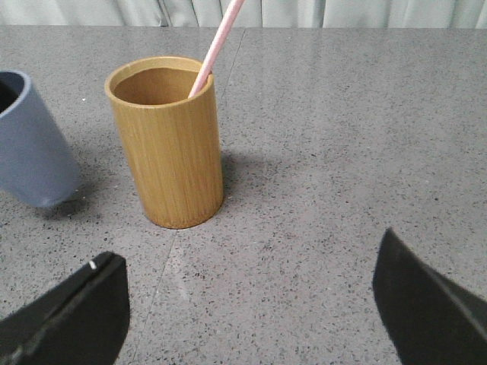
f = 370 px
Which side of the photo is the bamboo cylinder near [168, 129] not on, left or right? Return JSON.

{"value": "right"}

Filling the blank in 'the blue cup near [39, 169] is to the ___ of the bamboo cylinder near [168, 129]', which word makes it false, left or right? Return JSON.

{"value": "right"}

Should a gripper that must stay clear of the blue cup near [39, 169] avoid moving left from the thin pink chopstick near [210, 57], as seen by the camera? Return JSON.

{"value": "yes"}

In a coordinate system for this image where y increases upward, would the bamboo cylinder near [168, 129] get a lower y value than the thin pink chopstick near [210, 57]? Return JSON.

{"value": "yes"}

